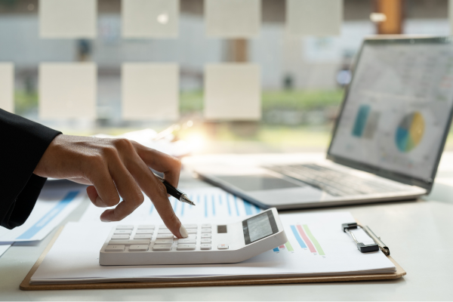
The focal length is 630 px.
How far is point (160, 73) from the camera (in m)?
1.089
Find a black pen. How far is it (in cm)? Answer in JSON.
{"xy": [175, 191], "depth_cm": 55.3}
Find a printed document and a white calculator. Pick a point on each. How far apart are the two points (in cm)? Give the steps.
Printed document: pixel (281, 260), depth ≈ 50.7 cm
White calculator: pixel (195, 244), depth ≈ 51.7 cm
Gap across the image ≈ 7.1 cm
Depth gap = 51.7 - 50.7 = 1.0 cm
Distance = √(gap across the image² + depth gap²) = √(7.1² + 1.0²) = 7.2 cm
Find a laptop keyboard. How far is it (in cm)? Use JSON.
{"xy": [332, 180], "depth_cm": 80.4}
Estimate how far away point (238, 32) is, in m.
1.090
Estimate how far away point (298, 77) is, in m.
1.101
